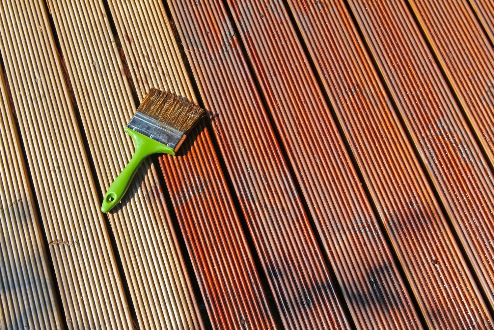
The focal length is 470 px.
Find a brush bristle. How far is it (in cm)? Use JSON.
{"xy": [171, 110], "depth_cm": 82.8}
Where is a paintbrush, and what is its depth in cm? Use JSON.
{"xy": [153, 135], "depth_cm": 81.7}
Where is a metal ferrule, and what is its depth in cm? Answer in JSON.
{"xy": [156, 130], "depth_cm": 81.9}
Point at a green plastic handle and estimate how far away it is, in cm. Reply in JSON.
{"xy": [132, 166], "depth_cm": 81.2}
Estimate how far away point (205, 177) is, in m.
0.83
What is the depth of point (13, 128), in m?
0.85
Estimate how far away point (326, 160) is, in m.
0.84
